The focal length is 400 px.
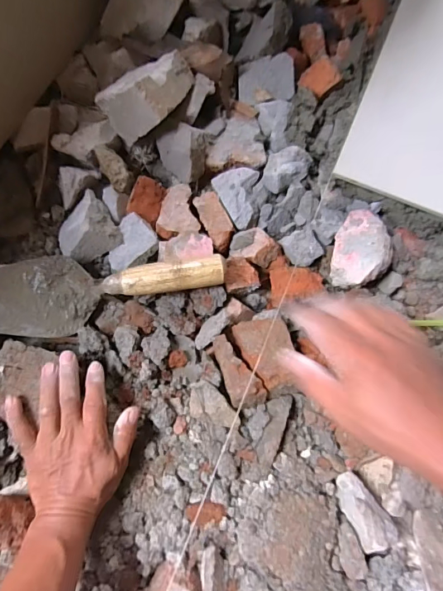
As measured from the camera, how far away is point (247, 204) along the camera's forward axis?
49.8cm

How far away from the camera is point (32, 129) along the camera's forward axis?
518 mm

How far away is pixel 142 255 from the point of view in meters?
0.478

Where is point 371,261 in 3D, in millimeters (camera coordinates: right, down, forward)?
(174, -40, 459)

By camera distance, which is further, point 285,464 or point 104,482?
point 285,464

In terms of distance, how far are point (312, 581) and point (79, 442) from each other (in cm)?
26.1

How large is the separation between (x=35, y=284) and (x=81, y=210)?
0.343ft

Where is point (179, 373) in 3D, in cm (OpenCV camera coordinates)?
(-4.7, 8.8, 44.6)

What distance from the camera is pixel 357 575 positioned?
0.387m

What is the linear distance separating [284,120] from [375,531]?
47.7 cm

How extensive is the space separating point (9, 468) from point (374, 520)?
37.6 cm

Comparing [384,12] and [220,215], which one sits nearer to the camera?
[220,215]

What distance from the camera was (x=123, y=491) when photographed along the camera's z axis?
42.2cm

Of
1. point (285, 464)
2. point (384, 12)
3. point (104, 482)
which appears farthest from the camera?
point (384, 12)

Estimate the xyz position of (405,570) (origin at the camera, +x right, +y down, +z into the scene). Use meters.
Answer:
(0.189, 0.282, 0.407)

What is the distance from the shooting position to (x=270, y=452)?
0.415m

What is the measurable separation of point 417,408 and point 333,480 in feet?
0.718

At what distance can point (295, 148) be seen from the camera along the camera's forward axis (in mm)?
481

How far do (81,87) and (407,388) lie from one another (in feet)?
1.754

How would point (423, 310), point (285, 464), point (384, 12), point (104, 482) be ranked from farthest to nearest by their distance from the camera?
point (384, 12), point (423, 310), point (285, 464), point (104, 482)

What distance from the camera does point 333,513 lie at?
406 mm

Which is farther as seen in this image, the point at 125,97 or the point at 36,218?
the point at 36,218

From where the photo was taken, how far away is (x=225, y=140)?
0.520 meters
